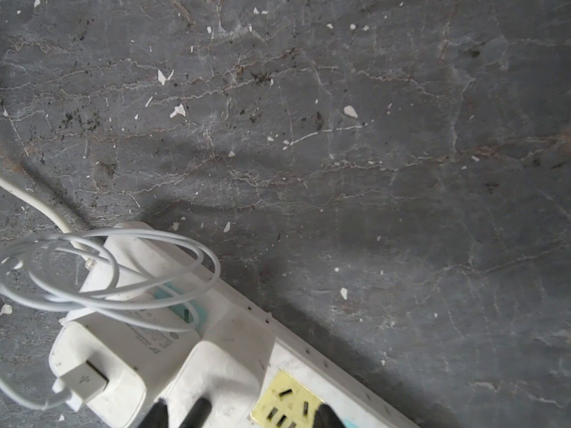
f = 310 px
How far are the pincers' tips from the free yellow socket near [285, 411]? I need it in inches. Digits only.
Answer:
3.6
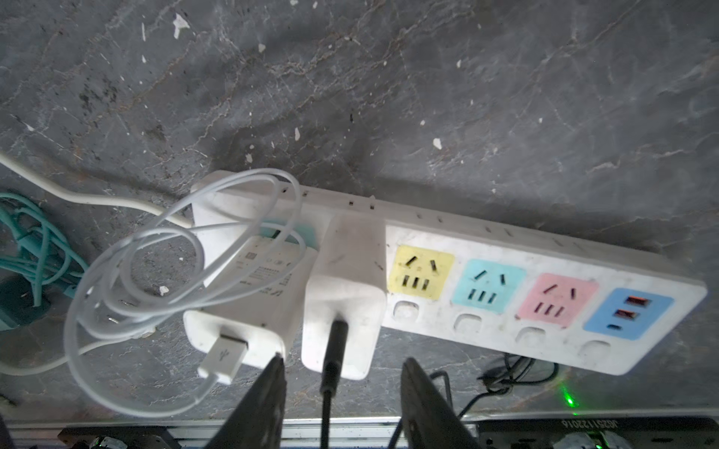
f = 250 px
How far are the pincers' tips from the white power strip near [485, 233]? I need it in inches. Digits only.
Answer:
4.3
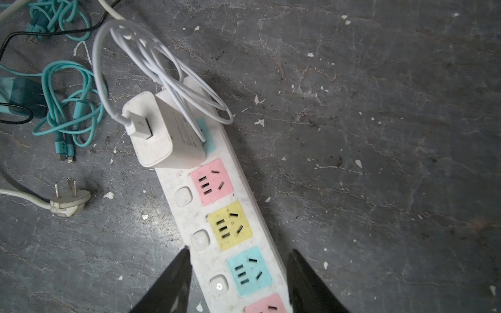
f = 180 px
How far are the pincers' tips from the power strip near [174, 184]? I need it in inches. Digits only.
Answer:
4.1
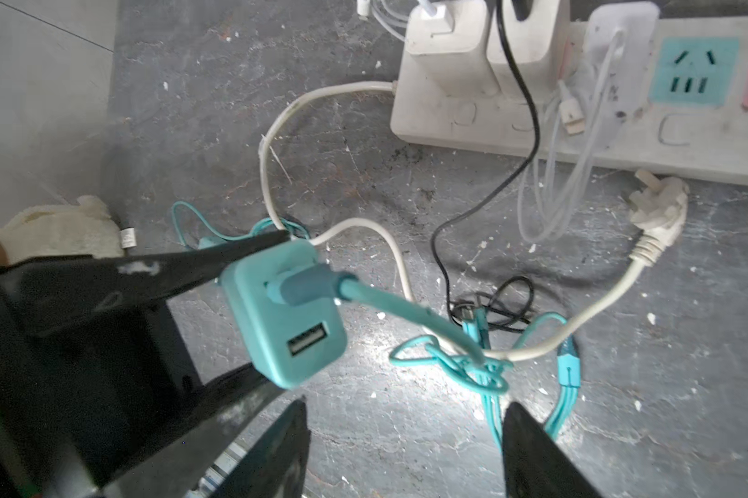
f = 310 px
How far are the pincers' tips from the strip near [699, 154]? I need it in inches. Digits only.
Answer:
8.0
